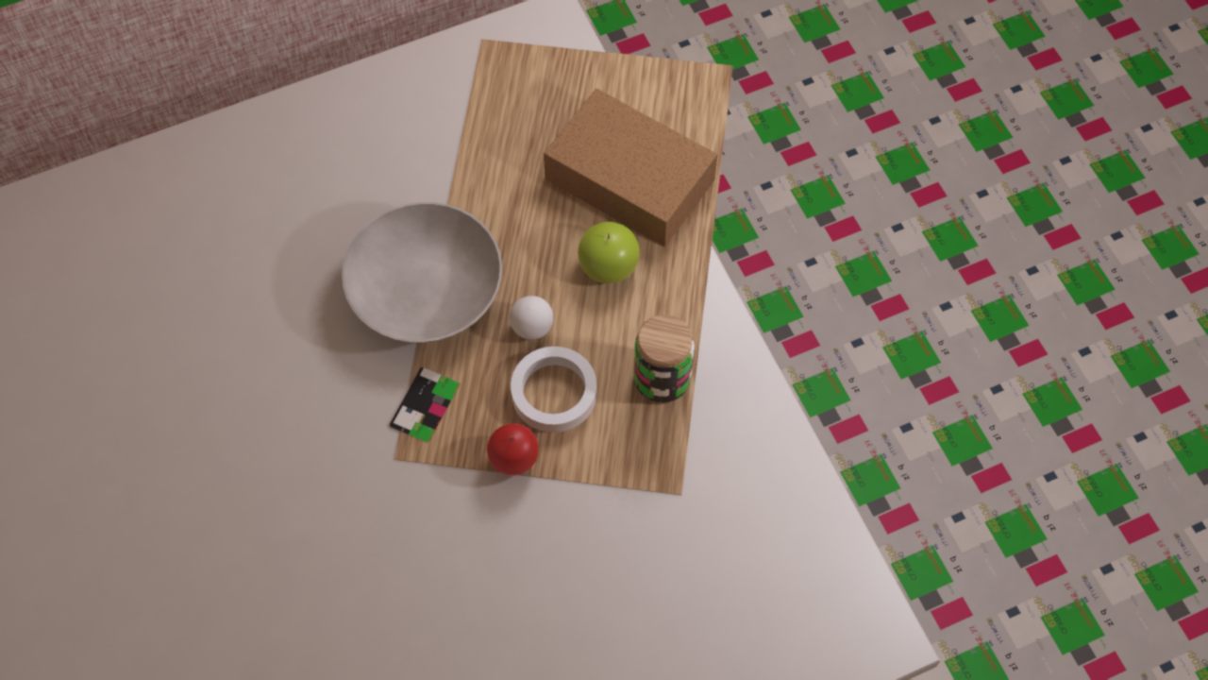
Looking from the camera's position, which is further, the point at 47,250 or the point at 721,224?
the point at 721,224

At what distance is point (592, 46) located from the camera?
214.9cm

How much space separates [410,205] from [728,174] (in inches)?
40.22

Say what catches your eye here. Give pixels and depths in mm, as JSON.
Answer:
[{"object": "card", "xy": [425, 404], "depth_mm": 1908}, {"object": "ball", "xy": [531, 317], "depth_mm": 1905}]

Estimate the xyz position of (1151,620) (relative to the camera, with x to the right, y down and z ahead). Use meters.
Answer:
(0.865, 0.443, 2.501)

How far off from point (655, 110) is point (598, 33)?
96.5 centimetres

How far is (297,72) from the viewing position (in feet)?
7.34

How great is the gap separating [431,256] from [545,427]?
280 mm

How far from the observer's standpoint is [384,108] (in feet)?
6.91

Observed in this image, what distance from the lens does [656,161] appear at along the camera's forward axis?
6.529 ft

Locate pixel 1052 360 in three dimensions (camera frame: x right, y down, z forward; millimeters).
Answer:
(766, 35, 2707)

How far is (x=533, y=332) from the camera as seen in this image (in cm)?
191.3

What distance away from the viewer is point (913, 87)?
2.96 meters

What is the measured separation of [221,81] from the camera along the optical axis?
218.5 cm

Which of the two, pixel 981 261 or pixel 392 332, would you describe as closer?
pixel 392 332

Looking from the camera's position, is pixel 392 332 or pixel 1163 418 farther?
pixel 1163 418

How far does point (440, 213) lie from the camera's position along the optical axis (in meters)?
1.99

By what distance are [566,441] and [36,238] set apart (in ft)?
2.41
